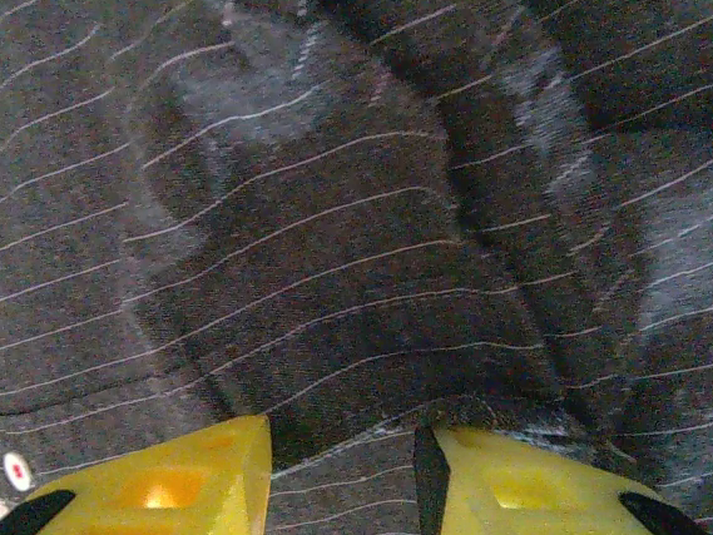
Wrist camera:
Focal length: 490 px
Give me the range from the camera to pixel x=85, y=500. [centimeters] No need to be exact. Tell me briefly. The image puts pixel x=85, y=500 at a depth of 6 centimetres.
What's the distance from my viewpoint to pixel x=555, y=172? [centimeters] No need to be exact. Tell me briefly. Pixel x=555, y=172 lies at roughly 8 centimetres from the camera.
Checking: how far is pixel x=463, y=67 from my camera right now? [centimeters] No need to be exact. Tell me briefly. The camera sees pixel x=463, y=67 at a depth of 8 centimetres.
What's the range from the camera to pixel x=565, y=336? [centimeters] No need to be exact. Tell me briefly. The range from the camera to pixel x=565, y=336 is 9 centimetres.
Measure pixel x=689, y=450 to pixel x=550, y=95, straight line. [centimeters] No need to be exact. Tell me briefly. The estimated distance from pixel x=550, y=95 to pixel x=689, y=450 is 7 centimetres.
Depth of pixel x=510, y=150 from the viewer? [centimeters] No need to be exact. Answer in a sentence. Relative to the camera, pixel x=510, y=150 sits at a depth of 9 centimetres.
